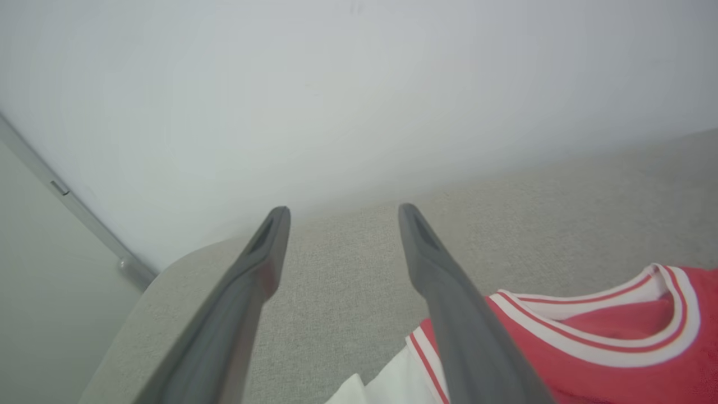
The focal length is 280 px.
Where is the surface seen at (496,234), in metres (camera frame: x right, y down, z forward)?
(0.162, 0.048, 0.318)

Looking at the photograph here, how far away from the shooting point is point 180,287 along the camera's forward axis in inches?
14.79

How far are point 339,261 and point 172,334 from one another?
8.10 inches

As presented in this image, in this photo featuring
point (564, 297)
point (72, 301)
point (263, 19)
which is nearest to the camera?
point (564, 297)

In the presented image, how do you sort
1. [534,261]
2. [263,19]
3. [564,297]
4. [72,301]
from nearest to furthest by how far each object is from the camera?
[564,297]
[534,261]
[263,19]
[72,301]

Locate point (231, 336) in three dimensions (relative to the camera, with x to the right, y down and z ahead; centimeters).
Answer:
(-3.0, 3.4, 6.5)

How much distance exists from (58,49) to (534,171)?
777mm

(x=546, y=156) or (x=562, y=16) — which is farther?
(x=546, y=156)

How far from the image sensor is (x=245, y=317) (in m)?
0.07

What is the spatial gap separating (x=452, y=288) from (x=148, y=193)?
68.1 centimetres

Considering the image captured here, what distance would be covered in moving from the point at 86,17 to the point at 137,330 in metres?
0.47

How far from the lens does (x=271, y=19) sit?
1.369ft

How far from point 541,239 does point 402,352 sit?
0.639ft

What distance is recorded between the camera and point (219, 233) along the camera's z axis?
2.098ft

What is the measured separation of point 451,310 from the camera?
65 mm

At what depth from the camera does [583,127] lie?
55.0 cm

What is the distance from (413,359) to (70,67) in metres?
0.66

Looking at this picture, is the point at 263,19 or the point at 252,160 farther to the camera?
the point at 252,160

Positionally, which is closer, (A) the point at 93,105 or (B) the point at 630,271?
(B) the point at 630,271

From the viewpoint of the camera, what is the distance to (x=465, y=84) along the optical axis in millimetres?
489

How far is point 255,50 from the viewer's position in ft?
1.44

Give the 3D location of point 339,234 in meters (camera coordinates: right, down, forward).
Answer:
(-0.025, 0.058, 0.388)

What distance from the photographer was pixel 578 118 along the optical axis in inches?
21.22
